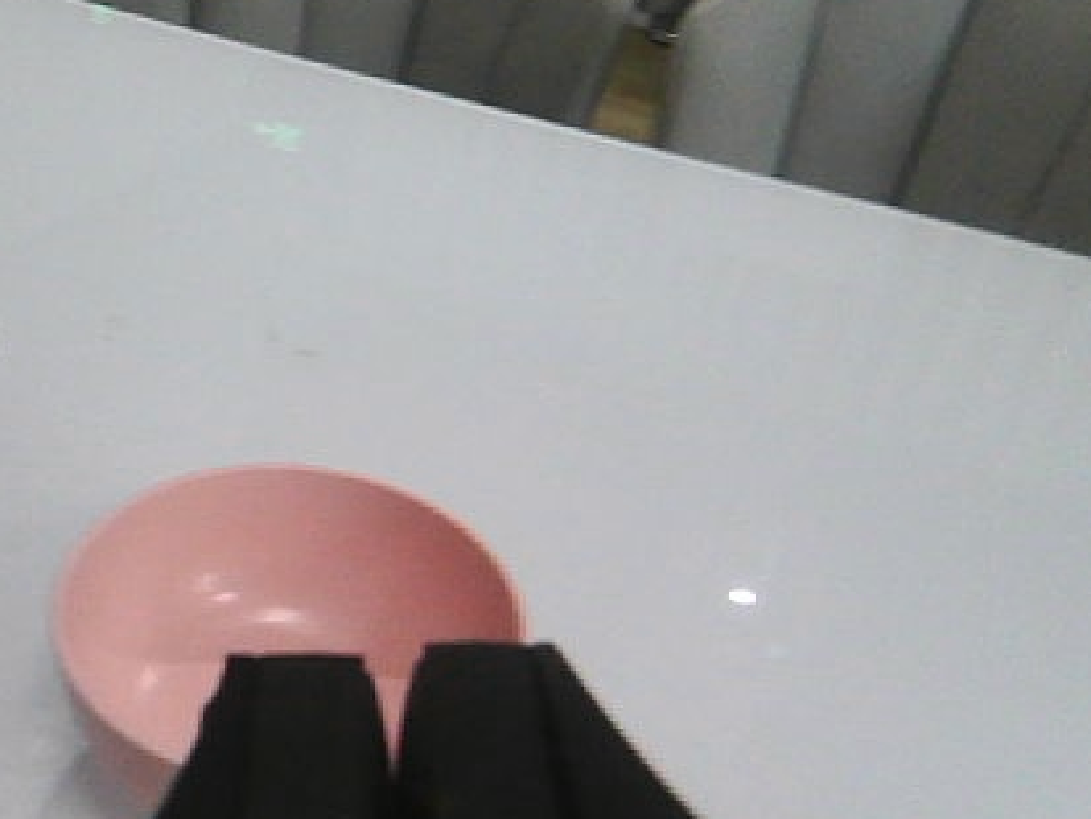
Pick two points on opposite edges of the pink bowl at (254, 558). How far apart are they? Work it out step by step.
Actual size: about 13.5 cm
Edge pixels: (55, 632), (509, 581)
Apparent size = sqrt((509 - 55)^2 + (632 - 581)^2) = 457 px
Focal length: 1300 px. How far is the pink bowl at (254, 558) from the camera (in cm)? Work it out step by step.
Depth = focal length * actual size / apparent size = 1300 * 13.5 / 457 = 38.4 cm
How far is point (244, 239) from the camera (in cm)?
69.8
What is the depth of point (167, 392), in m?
0.559
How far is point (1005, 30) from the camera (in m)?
1.188
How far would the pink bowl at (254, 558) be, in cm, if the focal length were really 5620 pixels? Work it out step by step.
Depth = focal length * actual size / apparent size = 5620 * 13.5 / 457 = 166.0 cm
